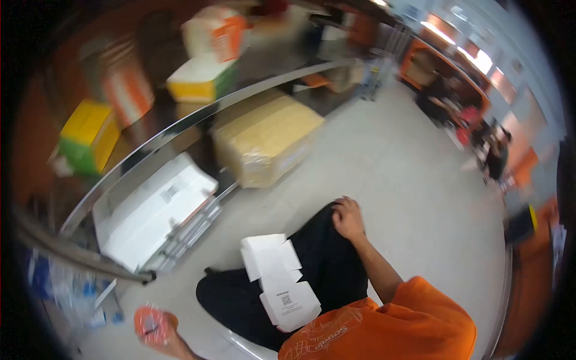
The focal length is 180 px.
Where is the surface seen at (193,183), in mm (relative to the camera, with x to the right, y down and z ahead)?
(-248, 5, 416)

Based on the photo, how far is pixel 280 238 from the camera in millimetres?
592

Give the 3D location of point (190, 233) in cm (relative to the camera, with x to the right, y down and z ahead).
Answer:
(-30.5, 15.6, 48.1)

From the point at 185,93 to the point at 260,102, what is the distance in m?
0.366

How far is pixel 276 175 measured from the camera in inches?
25.87

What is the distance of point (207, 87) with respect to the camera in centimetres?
29.7

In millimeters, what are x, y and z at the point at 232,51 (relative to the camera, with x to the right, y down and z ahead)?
(-130, -285, 313)

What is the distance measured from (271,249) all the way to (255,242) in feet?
0.180

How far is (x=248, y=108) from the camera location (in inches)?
23.31

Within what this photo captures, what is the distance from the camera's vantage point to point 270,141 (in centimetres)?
54.8

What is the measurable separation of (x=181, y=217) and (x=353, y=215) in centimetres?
47.3

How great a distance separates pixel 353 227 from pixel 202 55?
23.81 inches

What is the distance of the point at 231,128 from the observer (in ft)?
1.728

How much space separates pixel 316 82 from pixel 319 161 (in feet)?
1.606

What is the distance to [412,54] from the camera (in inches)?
66.90

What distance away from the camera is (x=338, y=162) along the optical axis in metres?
0.981

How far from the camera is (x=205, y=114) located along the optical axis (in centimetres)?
34.9
